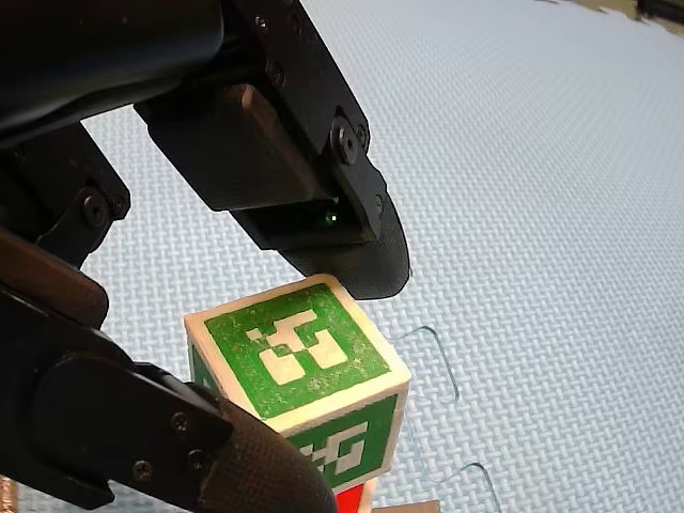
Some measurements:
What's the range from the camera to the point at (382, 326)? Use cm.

Approx. 24.4 cm.

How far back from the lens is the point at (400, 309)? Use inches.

Approx. 9.9 in.

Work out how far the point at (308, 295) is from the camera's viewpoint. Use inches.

Approx. 5.8 in.

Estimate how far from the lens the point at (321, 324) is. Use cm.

Approx. 14.1 cm.

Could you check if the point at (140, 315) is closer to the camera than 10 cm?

Nope.

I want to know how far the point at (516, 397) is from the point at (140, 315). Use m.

Approx. 0.127 m.

